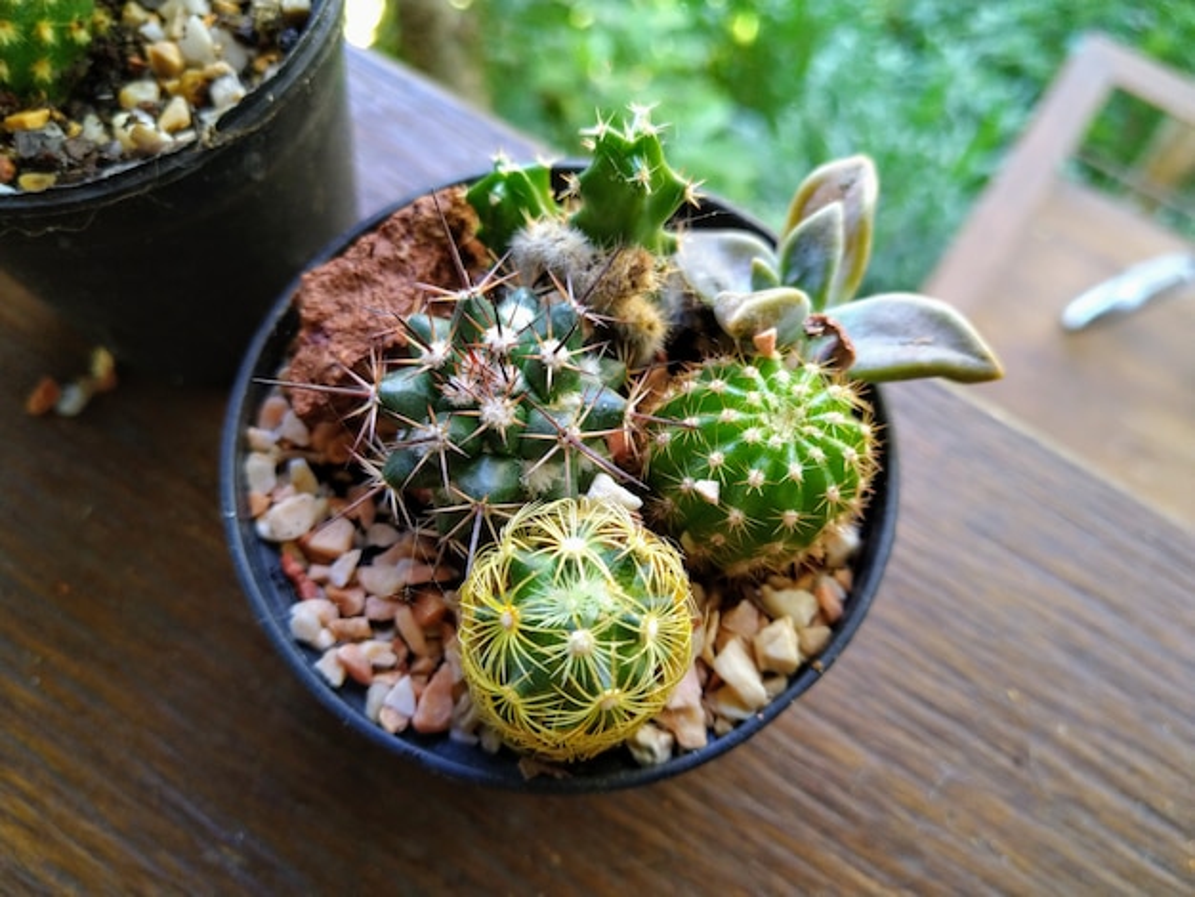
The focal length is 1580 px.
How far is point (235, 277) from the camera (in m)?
0.283
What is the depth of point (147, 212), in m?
0.251
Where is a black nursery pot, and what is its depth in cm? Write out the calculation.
Pixel: (472, 758)
Opposite edges: (226, 529), (850, 638)
Span in the image = sqrt((850 - 226)**2 + (638 - 529)**2) = 633 px
True span ~ 10.4 cm
Distance from the camera = focal length * true span / span in the image = 1580 * 10.4 / 633 = 26.0 cm
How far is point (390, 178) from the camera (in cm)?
33.4
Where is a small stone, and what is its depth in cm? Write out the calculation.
Pixel: (741, 672)
Opposite edges: (726, 644), (760, 707)
Span in the image = sqrt((760 - 726)**2 + (707 - 644)**2) = 72 px
True span ~ 1.2 cm
Distance from the camera = focal length * true span / span in the image = 1580 * 1.2 / 72 = 26.3 cm
